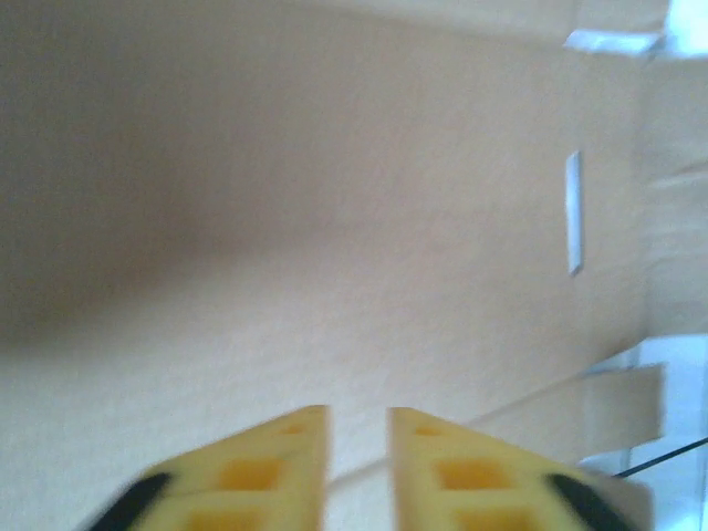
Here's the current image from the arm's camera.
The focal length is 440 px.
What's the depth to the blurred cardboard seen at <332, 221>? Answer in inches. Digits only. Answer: 5.7
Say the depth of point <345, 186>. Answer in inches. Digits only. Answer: 5.8
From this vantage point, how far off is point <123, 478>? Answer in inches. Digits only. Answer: 4.8
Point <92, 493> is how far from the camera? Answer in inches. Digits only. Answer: 4.6
